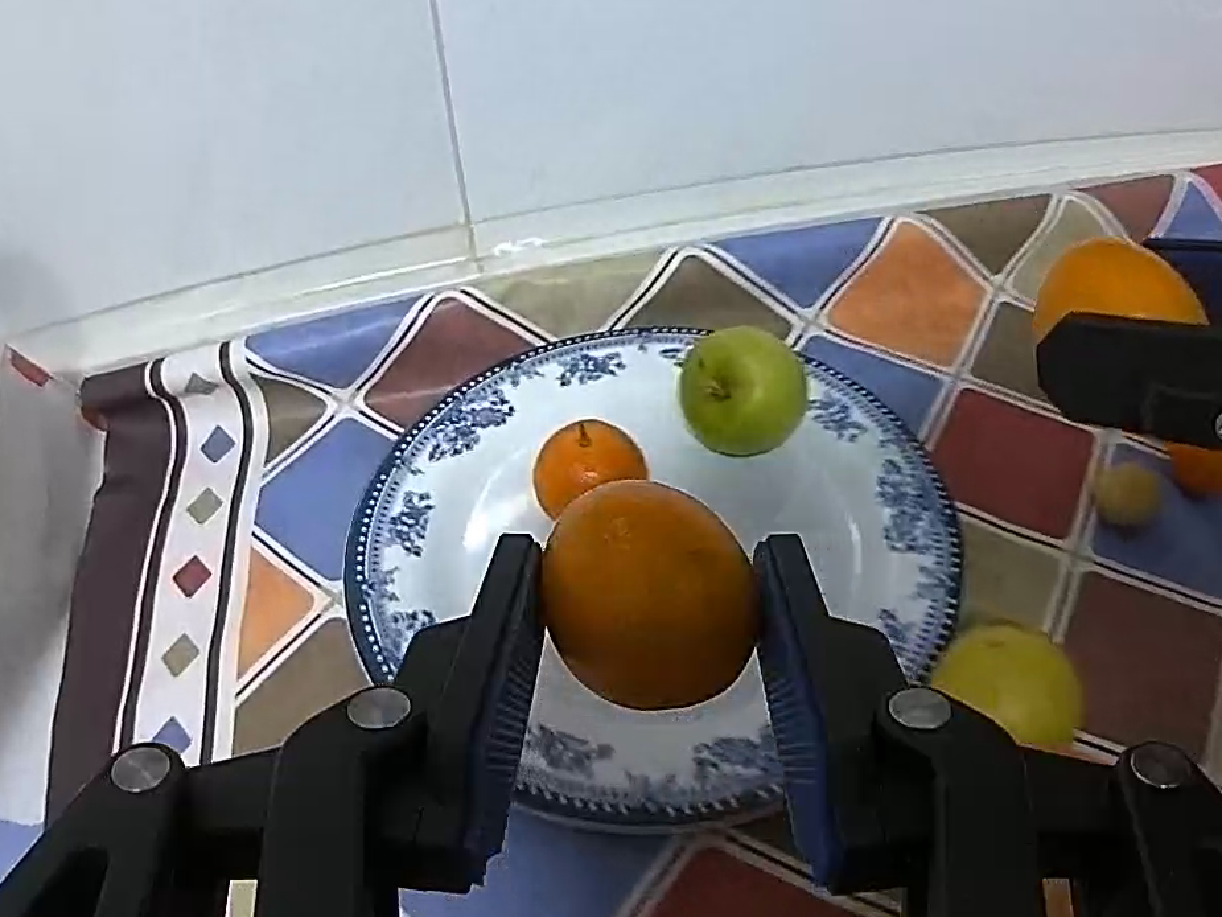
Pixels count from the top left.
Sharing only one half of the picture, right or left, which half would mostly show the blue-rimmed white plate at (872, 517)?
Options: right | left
right
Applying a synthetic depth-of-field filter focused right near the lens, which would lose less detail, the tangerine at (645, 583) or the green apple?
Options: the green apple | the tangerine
the tangerine
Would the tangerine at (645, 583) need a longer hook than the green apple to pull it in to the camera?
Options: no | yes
no
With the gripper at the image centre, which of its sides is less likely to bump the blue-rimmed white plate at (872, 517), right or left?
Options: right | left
left
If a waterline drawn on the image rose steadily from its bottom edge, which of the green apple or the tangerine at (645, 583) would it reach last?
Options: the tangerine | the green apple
the green apple
